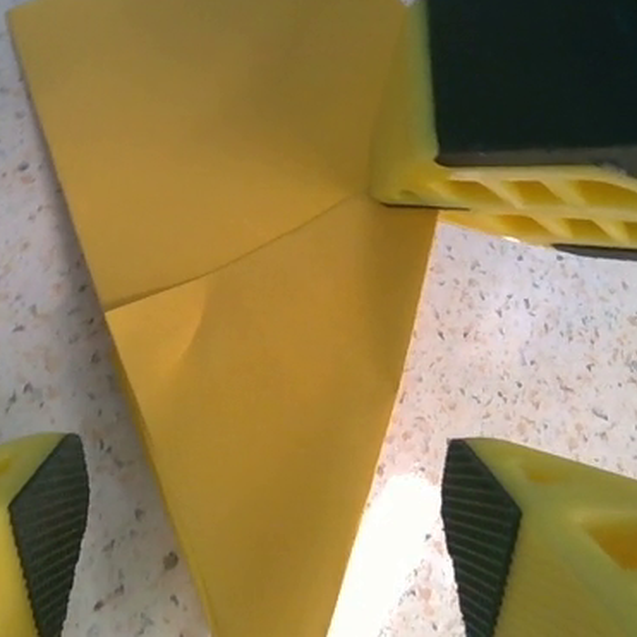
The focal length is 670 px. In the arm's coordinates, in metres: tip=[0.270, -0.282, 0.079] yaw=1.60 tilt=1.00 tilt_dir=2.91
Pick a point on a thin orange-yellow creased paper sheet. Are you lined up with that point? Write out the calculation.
Thin orange-yellow creased paper sheet: at (208, 79)
Where the gripper would land if it went straight down: (154, 505)
Gap right in the picture ≈ 0.004 m
Gap up in the picture ≈ 0.115 m
Picture right, in the arm's axes = (cos(yaw), sin(yaw)) = (cos(1.60), sin(1.60)) = (-0.029, 1.000)
Picture up, in the arm's axes = (-sin(yaw), cos(yaw)) = (-1.000, -0.029)
Move = gap right × picture right + gap up × picture up = 0.004 × (-0.029, 1.000) + 0.115 × (-1.000, -0.029) = (-0.115, 0.001) m
New position = tip + move = (0.270, -0.282) + (-0.115, 0.001) = (0.155, -0.281) m
Distance to move = √((-0.115)² + 0.001²) = 0.115 m
Lined up (within 0.02 m)? 0.115 ≥ 0.02, so no
